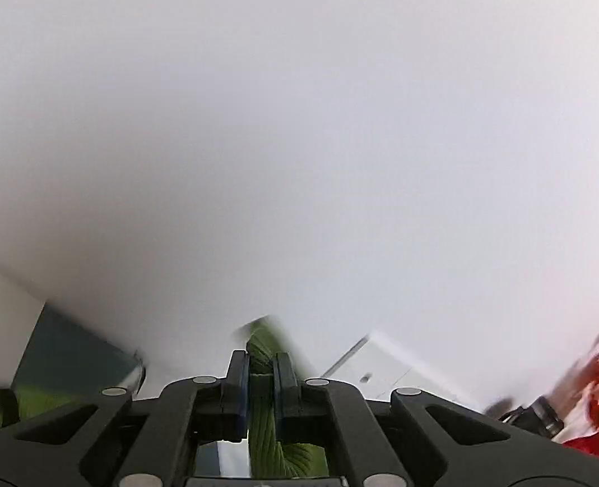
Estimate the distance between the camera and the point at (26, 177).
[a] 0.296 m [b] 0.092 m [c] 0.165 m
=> [a]
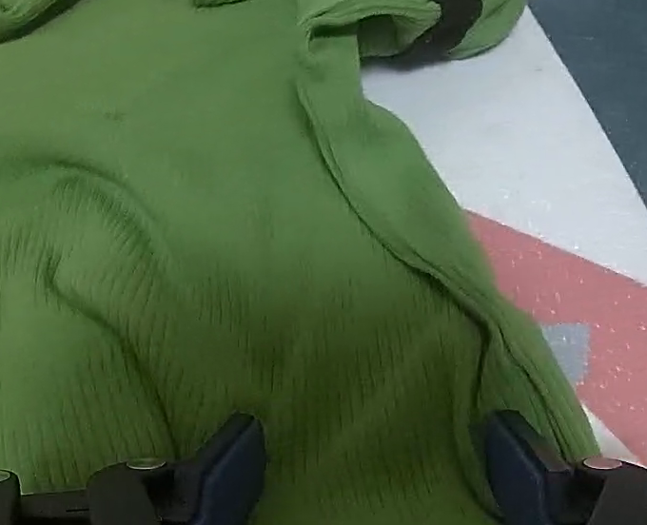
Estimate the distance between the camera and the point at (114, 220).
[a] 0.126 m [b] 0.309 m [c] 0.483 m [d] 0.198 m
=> [d]
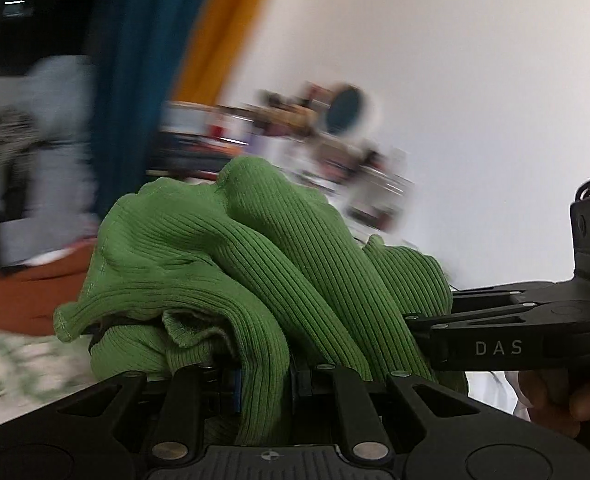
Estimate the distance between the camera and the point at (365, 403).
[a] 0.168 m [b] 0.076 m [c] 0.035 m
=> [b]
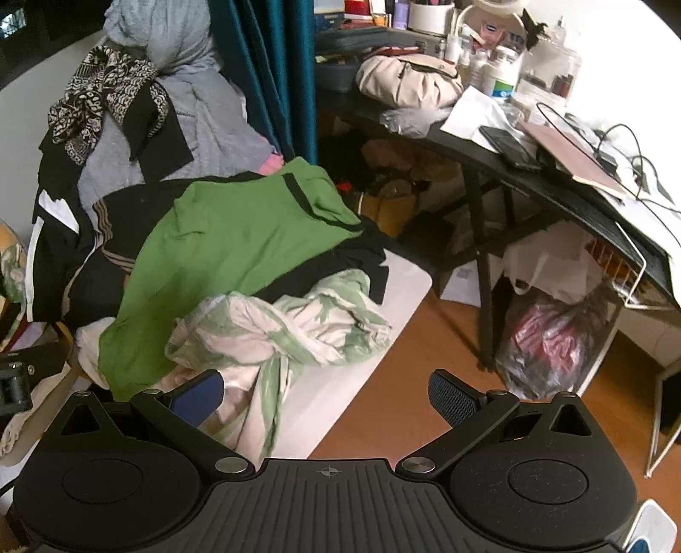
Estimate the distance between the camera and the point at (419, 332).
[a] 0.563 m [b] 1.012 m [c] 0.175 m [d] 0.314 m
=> [b]
